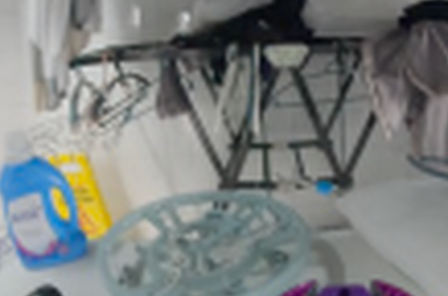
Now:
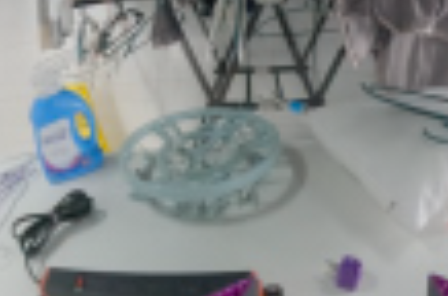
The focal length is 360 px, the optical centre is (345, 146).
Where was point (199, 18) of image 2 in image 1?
[208, 86]
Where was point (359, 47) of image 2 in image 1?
[392, 115]
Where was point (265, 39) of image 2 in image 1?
[282, 109]
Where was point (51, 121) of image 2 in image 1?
[22, 195]
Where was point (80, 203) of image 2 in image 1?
out of view
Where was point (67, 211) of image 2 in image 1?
out of view
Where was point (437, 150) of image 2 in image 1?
out of view
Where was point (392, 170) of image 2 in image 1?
out of view
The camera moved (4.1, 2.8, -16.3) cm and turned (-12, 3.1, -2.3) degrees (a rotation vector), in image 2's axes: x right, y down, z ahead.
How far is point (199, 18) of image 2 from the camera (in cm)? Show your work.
Match in image 1: (208, 86)
Lens distortion: too large to triangulate
Estimated depth ≈ 149.4 cm
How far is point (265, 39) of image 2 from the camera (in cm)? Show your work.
Match in image 1: (282, 109)
Lens distortion: too large to triangulate
Estimated depth ≈ 164.9 cm
